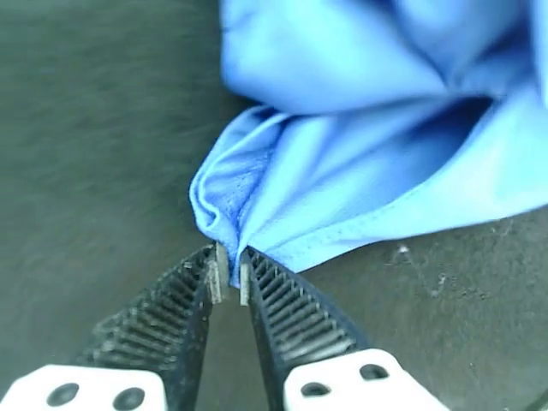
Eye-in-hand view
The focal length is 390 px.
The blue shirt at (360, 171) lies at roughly 5.0 inches from the camera.
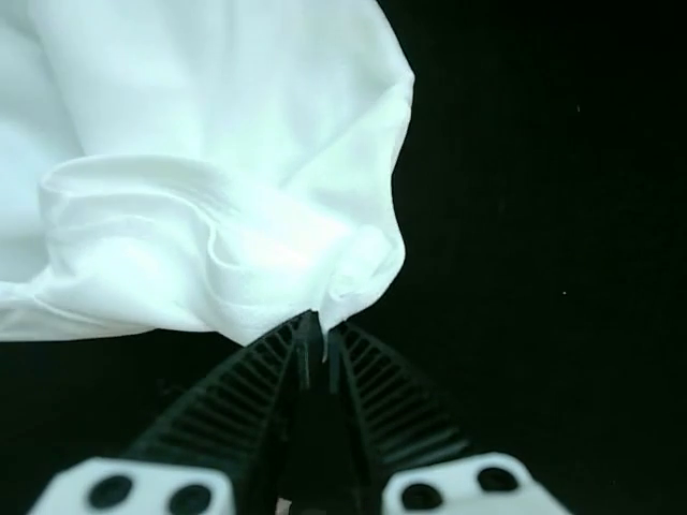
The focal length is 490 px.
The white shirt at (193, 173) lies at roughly 5.5 inches from the camera.
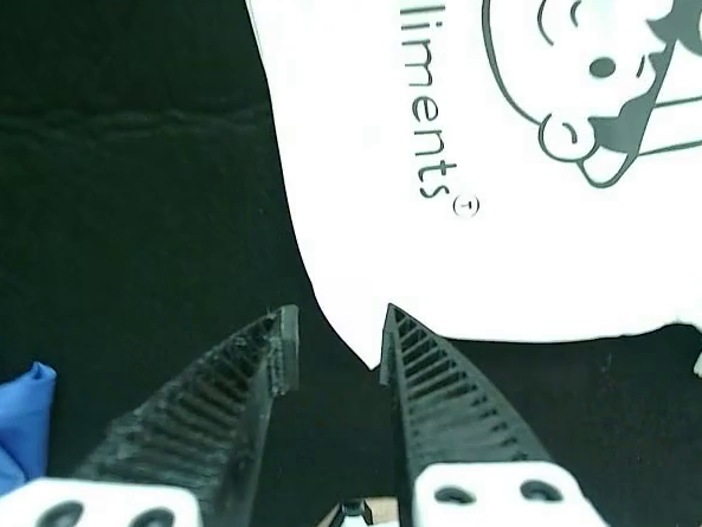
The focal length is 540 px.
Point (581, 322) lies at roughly 9.9 inches from the camera.
